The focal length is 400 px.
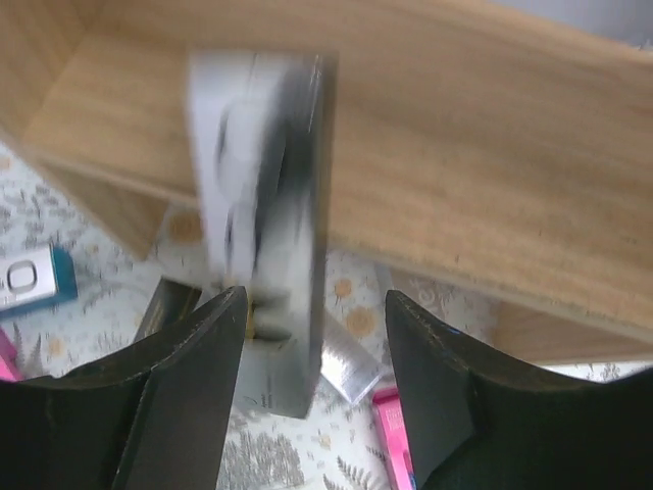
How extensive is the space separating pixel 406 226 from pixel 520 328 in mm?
237

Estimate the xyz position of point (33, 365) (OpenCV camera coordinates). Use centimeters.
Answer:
(-26.2, 10.8, 36.3)

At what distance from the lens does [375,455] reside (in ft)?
1.214

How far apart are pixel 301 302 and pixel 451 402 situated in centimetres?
11.3

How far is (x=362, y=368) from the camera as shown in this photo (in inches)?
14.03

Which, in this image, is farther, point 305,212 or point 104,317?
point 104,317

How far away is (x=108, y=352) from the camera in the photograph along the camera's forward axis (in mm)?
374

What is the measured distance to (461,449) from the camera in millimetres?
71

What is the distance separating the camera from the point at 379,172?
21.9 cm

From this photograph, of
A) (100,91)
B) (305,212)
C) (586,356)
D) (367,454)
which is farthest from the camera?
(367,454)

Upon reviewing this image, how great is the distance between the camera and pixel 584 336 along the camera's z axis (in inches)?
11.46

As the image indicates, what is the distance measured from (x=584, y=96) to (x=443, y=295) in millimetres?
231

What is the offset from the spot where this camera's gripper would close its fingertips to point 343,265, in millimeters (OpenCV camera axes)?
(28, 0, 275)

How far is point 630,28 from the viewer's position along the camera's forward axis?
0.547 metres

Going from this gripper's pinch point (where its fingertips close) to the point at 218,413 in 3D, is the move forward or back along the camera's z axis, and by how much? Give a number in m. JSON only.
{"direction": "back", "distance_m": 0.034}

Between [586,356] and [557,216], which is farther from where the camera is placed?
[586,356]

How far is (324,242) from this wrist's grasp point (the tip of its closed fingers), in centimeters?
5.4

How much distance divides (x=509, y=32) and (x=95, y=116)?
0.261 m

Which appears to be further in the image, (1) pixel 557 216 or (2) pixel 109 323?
(2) pixel 109 323

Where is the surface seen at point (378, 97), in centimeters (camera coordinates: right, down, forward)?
(3.5, -8.9, 23.4)

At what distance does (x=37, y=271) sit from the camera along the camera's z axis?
0.352 metres

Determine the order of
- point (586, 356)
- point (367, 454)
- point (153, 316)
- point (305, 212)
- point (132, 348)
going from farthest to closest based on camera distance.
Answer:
point (367, 454) → point (153, 316) → point (586, 356) → point (305, 212) → point (132, 348)

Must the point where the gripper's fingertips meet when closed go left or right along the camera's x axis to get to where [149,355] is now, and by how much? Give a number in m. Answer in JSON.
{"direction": "left", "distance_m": 0.034}

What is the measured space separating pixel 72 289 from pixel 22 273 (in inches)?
1.68

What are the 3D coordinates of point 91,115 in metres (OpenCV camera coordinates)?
(-0.121, -0.071, 0.211)

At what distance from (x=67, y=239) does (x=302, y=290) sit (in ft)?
1.093

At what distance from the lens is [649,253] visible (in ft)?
0.721
